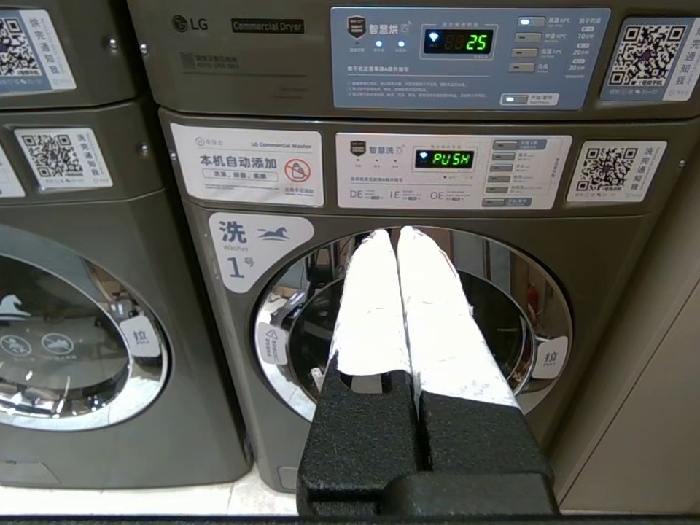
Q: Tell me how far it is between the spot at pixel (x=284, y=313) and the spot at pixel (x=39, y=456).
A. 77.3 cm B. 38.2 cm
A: A.
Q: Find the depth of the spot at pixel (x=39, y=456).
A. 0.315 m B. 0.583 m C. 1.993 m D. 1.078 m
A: D.
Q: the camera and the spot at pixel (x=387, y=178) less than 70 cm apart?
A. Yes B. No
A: A.
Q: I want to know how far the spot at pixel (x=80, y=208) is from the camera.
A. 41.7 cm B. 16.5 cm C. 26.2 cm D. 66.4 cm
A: D.
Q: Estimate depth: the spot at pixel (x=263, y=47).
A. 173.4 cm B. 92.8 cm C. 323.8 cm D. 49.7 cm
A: D.
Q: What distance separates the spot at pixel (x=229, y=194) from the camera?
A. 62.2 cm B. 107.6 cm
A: A.
